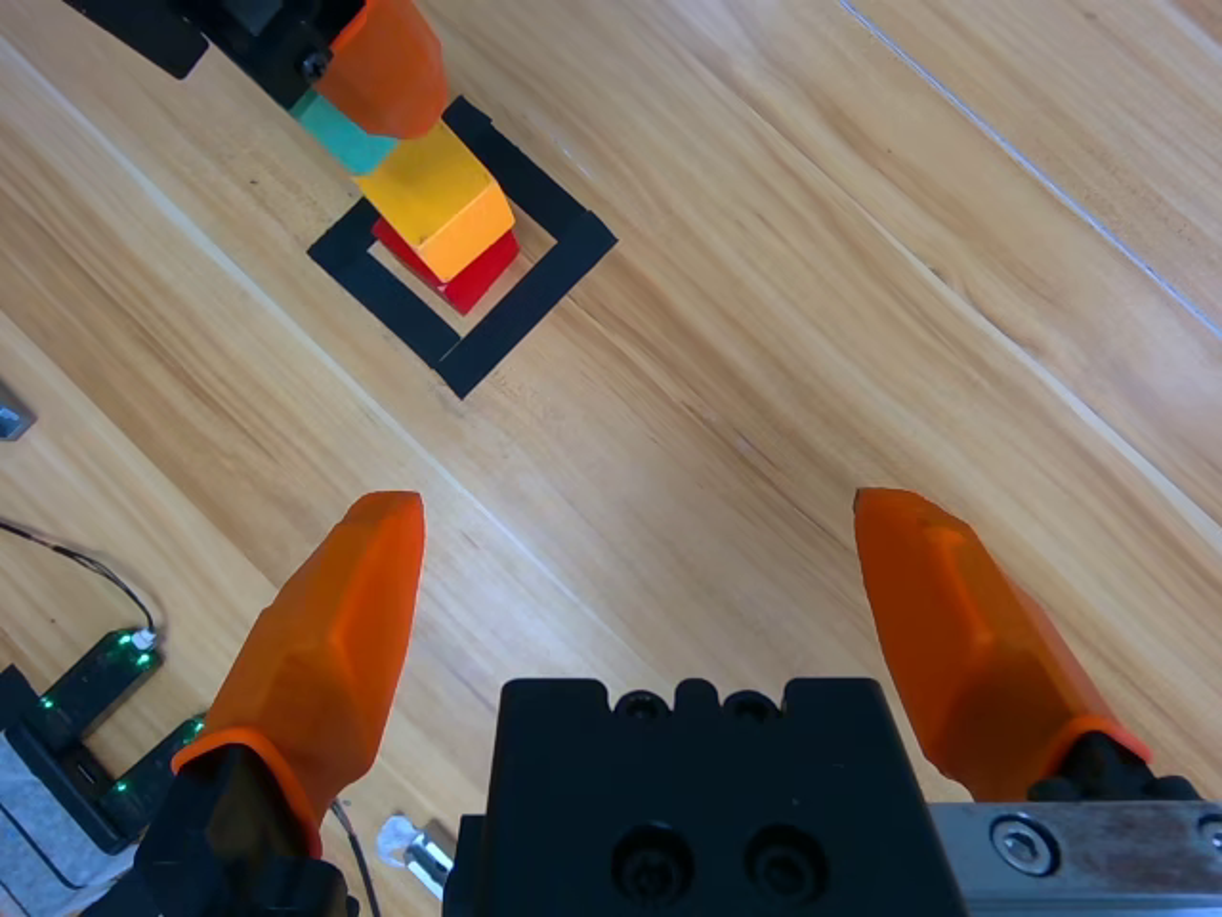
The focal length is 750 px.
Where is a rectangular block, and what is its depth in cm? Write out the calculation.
Location: (434, 191)
Edges: (399, 235), (479, 165)
Apparent size = √((479 - 399)² + (235 - 165)²) = 106 px
Actual size ≈ 3.8 cm
Depth = focal length × actual size / apparent size = 750 × 3.8 / 106 = 26.9 cm
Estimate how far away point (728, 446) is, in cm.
33.6
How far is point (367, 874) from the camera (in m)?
0.326
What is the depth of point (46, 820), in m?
0.312
